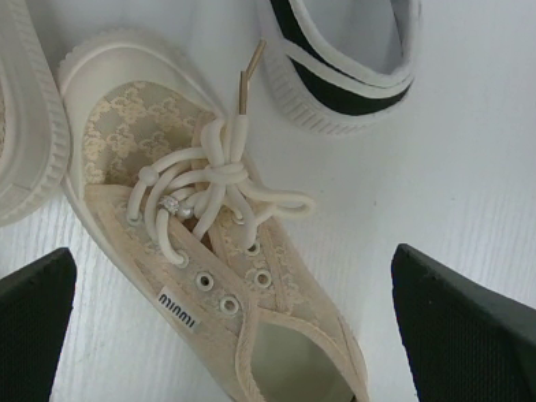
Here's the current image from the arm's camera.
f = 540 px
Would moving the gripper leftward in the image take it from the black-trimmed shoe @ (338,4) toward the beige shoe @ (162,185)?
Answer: Yes.
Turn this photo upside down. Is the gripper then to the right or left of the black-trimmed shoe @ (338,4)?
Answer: Right.
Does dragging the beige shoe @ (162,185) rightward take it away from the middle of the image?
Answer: No.
